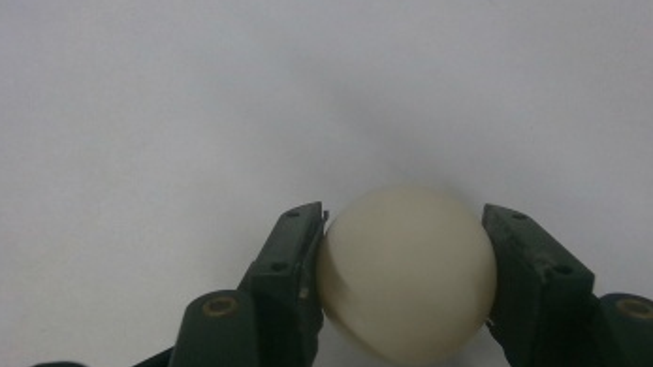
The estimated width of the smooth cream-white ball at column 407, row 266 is 1.5in.
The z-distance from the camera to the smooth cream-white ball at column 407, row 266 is 3.2in.
